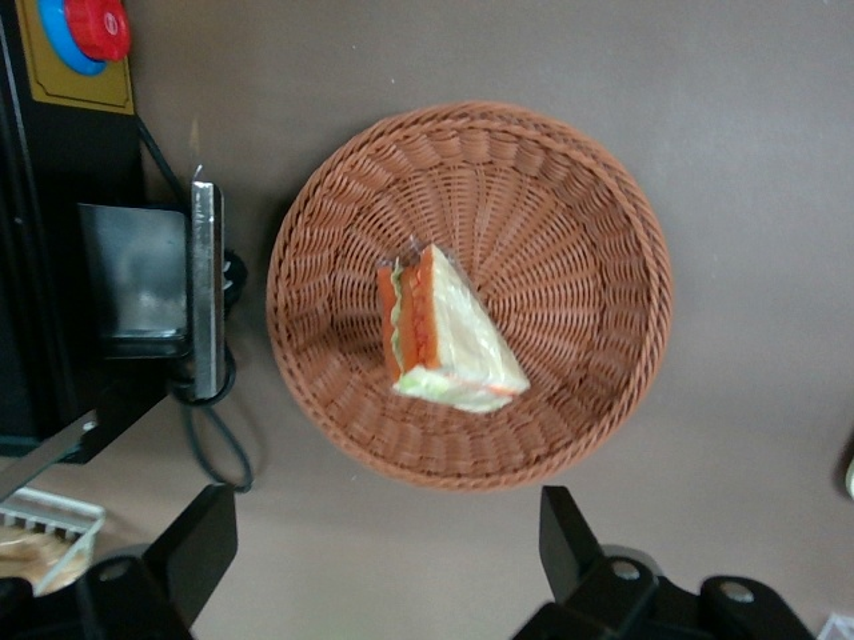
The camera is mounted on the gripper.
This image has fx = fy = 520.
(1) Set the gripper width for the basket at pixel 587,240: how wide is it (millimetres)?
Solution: 286 millimetres
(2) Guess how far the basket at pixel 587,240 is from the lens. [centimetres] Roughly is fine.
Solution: 39 centimetres
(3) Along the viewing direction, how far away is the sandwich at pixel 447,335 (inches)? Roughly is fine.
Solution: 13 inches
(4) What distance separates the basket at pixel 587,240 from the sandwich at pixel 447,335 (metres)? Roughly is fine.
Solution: 0.15 metres
